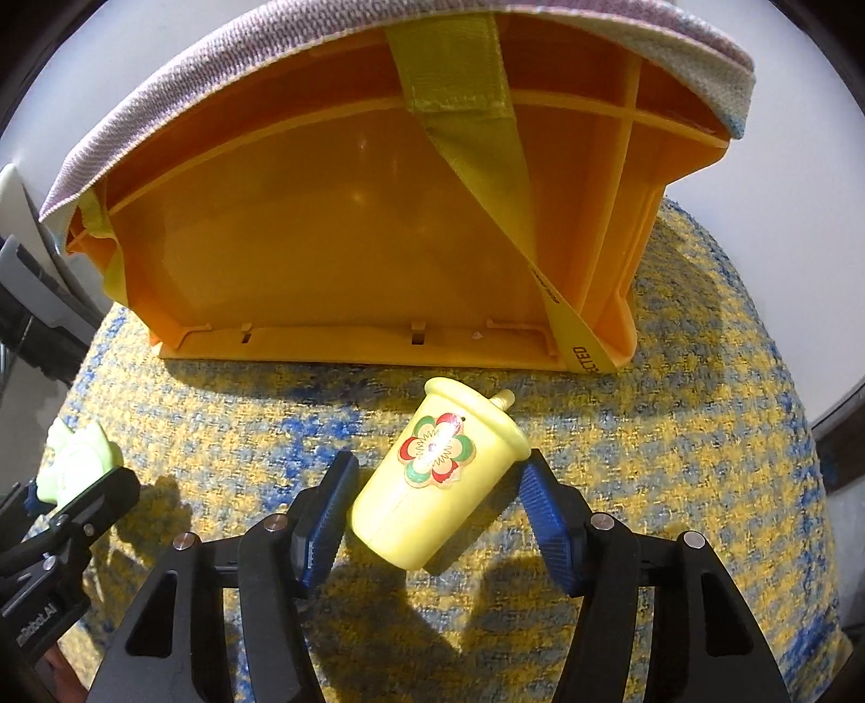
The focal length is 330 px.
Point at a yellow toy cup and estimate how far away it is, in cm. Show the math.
Location: (460, 440)
Opposite edges: (394, 443), (484, 497)
Apparent size = sqrt((484 - 394)**2 + (497 - 443)**2) = 105 px
Real size ~ 3.1 cm
Depth = focal length * real size / apparent size = 330 * 3.1 / 105 = 9.7 cm
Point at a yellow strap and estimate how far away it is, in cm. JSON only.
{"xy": [470, 96], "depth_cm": 4.7}
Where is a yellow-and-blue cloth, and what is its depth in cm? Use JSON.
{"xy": [698, 438], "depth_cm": 11.2}
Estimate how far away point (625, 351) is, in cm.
12.6
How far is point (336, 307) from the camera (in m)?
0.133
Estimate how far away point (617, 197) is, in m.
0.073
